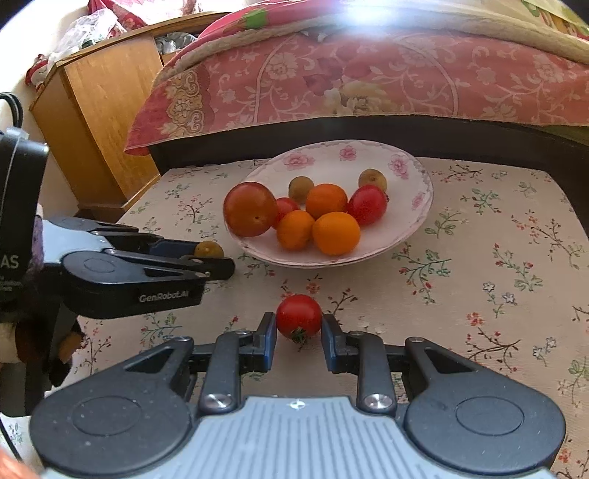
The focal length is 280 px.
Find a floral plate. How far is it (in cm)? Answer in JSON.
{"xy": [338, 162], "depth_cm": 28.6}
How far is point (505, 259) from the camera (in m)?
0.17
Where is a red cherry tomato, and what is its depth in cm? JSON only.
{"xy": [287, 205], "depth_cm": 22.6}
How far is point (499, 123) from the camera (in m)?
0.21
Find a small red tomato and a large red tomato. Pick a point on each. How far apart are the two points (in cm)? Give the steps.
Small red tomato: at (367, 205), depth: about 20.8 cm
Large red tomato: at (250, 210), depth: about 19.9 cm
Gap in the image plane: about 8.9 cm
Depth gap = 20.8 - 19.9 = 0.9 cm
Straight-line distance = sqrt(gap in the image plane^2 + depth gap^2) = sqrt(8.9^2 + 0.9^2) = 8.9 cm
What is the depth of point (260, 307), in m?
0.20
